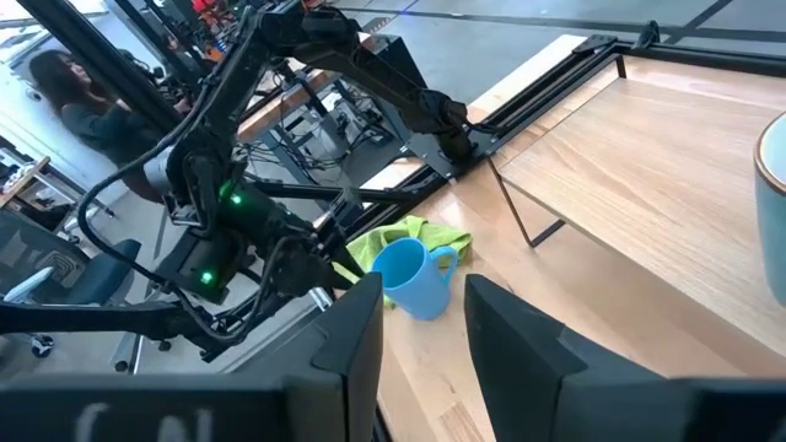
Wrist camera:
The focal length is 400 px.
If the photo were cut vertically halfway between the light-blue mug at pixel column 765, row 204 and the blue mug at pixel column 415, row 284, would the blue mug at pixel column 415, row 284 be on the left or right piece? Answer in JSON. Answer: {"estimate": "left"}
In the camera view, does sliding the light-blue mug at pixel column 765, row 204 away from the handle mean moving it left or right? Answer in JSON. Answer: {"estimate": "right"}
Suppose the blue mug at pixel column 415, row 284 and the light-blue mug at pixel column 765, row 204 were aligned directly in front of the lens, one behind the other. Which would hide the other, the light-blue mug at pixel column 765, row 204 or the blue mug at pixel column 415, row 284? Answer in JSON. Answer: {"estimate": "the light-blue mug"}
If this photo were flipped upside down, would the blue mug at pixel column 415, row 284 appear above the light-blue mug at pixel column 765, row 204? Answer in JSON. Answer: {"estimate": "yes"}
